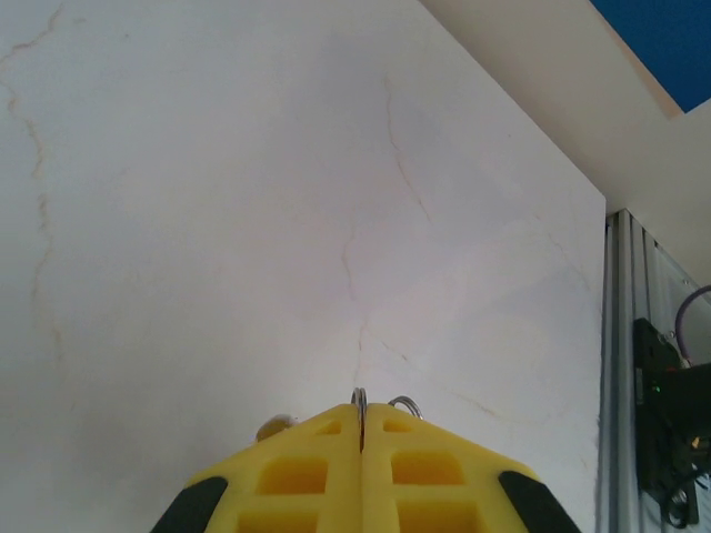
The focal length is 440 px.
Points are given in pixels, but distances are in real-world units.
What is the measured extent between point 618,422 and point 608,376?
46mm

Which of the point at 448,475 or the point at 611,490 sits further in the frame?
the point at 611,490

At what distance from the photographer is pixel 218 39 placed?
0.31m

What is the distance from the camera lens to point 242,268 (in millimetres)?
245

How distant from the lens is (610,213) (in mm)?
649

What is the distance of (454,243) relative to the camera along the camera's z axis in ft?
1.20

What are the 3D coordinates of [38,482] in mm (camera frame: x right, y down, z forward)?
(-117, 80, 159)

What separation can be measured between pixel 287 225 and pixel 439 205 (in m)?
0.15

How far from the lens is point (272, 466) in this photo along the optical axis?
7.1cm

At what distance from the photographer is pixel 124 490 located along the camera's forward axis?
17.2 centimetres

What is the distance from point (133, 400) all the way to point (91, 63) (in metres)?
0.19

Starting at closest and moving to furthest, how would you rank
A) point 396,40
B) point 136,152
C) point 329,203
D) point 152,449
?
1. point 152,449
2. point 136,152
3. point 329,203
4. point 396,40

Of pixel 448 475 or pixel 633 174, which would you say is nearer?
pixel 448 475

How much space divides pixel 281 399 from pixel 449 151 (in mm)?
300

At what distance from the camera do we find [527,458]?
30.5 cm

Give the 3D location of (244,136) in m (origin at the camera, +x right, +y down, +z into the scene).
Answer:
(-0.074, -0.086, 0.288)

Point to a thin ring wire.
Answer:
[358, 395]

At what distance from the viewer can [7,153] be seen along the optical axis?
20.1 cm
